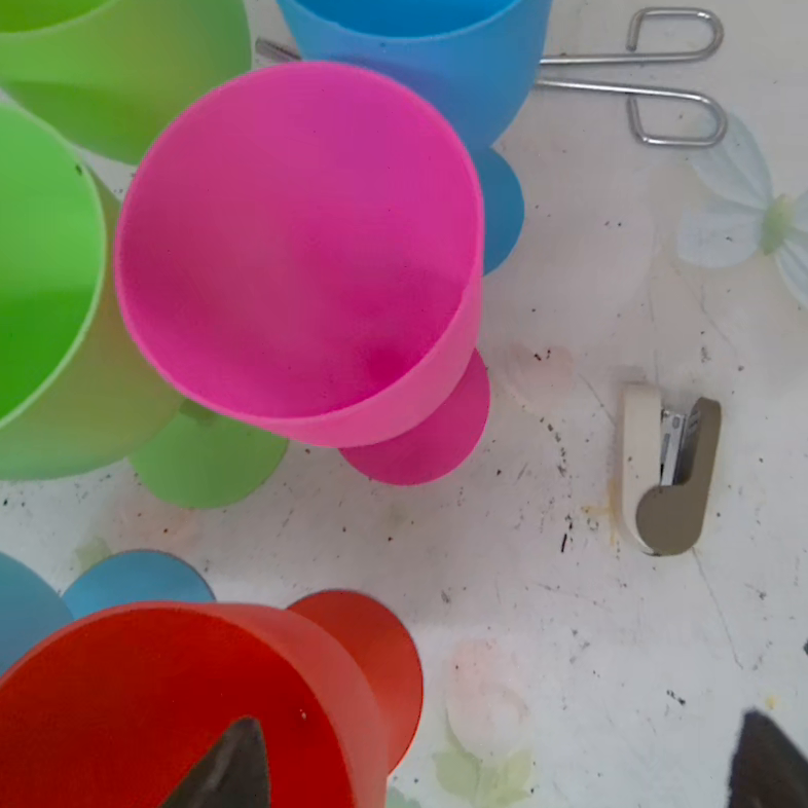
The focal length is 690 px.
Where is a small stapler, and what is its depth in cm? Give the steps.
Position in the image: (665, 438)
Edges: (622, 466), (712, 477)
Apparent size = √((712 - 622)² + (477 - 466)²) = 91 px
Real size ≈ 3.6 cm
Depth = focal length · real size / apparent size = 690 · 3.6 / 91 = 27.3 cm
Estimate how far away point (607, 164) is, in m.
0.345
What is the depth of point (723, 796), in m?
0.277
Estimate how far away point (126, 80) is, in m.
0.193
